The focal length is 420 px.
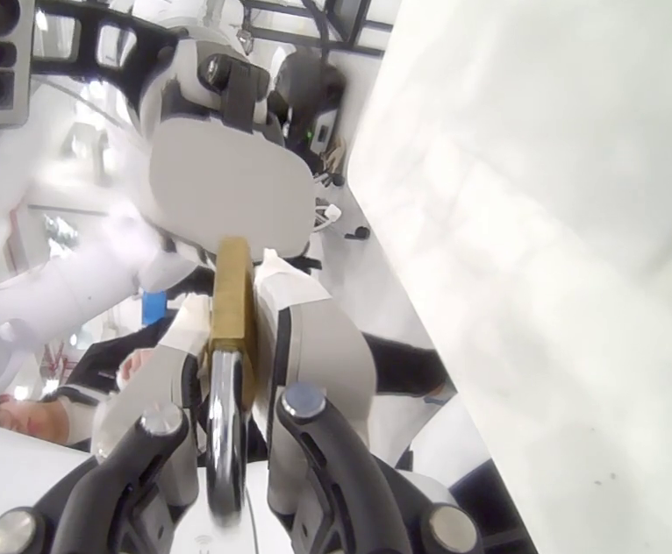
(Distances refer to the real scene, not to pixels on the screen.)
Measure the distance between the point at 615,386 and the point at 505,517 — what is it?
503 millimetres

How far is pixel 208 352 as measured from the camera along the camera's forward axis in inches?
3.84

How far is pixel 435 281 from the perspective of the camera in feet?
1.249

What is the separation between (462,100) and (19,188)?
5.125 meters

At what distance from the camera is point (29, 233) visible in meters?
4.029

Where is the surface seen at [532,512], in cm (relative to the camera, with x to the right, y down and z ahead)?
(11.6, 13.9, 26.2)

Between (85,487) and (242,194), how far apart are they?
0.338ft

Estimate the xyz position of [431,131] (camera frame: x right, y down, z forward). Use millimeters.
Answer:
(83, -129, 410)

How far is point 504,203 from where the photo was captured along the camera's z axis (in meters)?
0.316

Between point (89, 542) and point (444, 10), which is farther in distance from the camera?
point (444, 10)

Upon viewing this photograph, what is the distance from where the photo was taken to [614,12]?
9.78 inches

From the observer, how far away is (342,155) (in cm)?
219.8

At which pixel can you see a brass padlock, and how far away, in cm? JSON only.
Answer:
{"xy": [231, 294], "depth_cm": 10.9}

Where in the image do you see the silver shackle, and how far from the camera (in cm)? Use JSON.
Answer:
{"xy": [225, 433], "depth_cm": 8.4}

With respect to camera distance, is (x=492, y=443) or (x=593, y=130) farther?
(x=492, y=443)

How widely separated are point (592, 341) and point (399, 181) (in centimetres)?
25.7

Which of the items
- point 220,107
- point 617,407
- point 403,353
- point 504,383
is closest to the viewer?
point 220,107

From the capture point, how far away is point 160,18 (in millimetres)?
242

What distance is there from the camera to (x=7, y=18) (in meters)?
0.142
